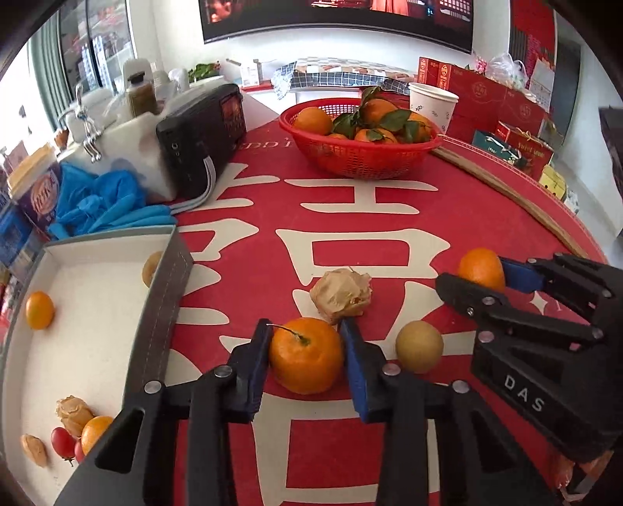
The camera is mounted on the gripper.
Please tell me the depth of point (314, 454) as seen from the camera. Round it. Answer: ~9 cm
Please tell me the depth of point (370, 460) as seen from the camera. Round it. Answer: ~8 cm
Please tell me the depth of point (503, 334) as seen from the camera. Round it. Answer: ~7 cm
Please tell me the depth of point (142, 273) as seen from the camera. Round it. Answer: ~13 cm
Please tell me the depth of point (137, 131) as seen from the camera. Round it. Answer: ~14 cm
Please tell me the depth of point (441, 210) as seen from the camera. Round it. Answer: ~19 cm
